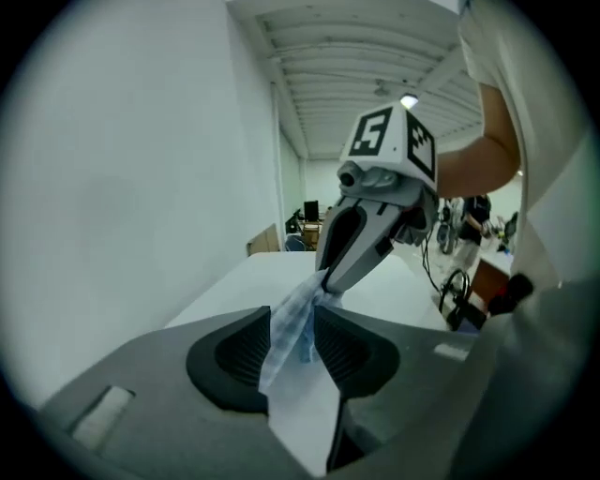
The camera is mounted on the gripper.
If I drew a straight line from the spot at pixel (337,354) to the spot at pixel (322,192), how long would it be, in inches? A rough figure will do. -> 198 inches
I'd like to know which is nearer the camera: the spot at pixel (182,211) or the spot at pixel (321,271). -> the spot at pixel (321,271)
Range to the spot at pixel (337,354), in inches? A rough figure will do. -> 3 inches
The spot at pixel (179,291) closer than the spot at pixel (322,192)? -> yes
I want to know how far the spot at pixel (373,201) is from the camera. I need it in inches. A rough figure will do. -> 5 inches
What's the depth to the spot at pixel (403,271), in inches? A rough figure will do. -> 14 inches
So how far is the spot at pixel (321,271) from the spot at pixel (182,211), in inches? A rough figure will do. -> 21 inches
